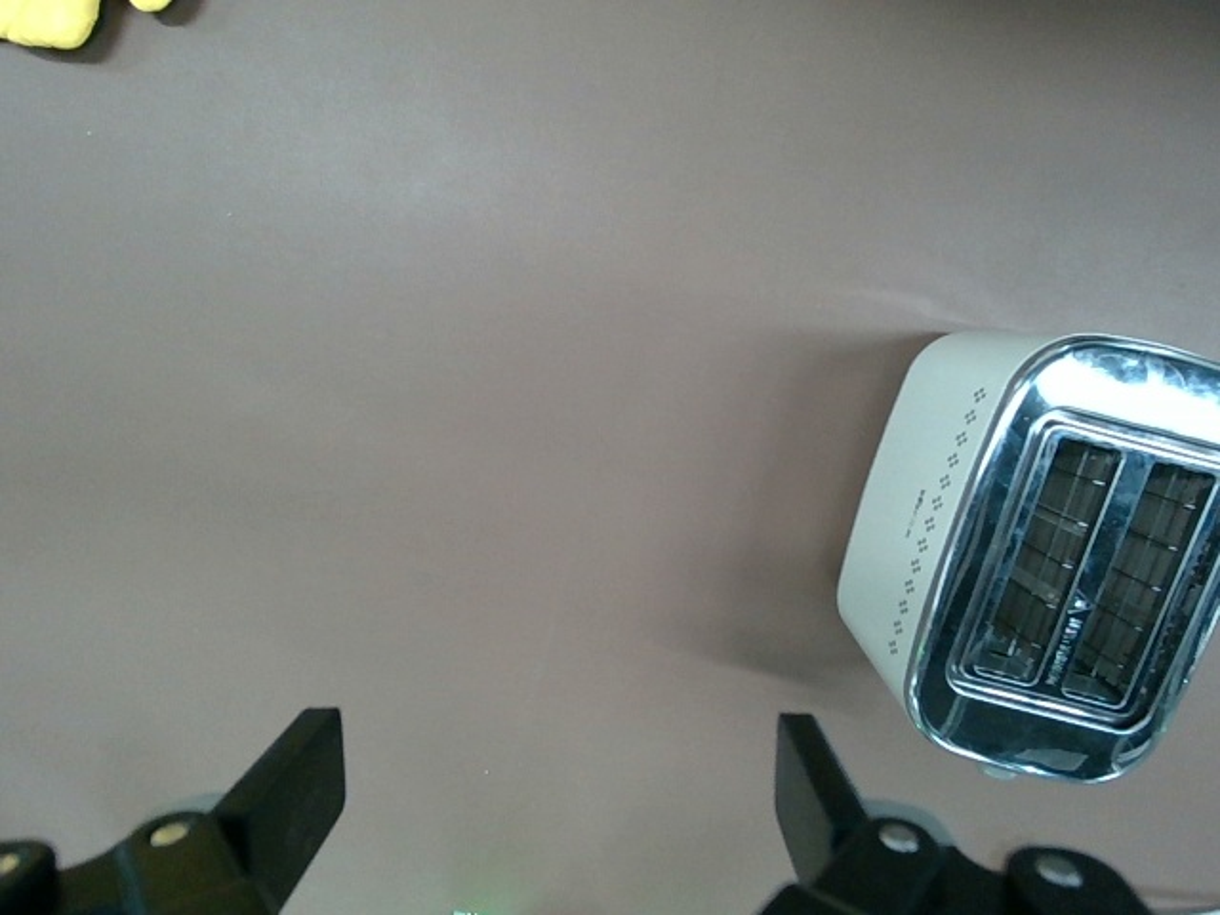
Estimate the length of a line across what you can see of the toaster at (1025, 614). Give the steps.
Physical size: about 25.0 cm
Opposite edges: (1010, 772), (1053, 338)
Size in pixels = sqrt((1053 - 1010)^2 + (772 - 338)^2) = 436 px
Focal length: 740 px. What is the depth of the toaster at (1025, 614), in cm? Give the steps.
Distance = focal length * physical size / size in pixels = 740 * 25.0 / 436 = 42.4 cm
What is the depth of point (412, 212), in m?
0.551
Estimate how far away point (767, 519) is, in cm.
58.4
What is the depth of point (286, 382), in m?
0.577
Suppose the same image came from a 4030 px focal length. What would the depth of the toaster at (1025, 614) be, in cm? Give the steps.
Distance = focal length * physical size / size in pixels = 4030 * 25.0 / 436 = 231.1 cm
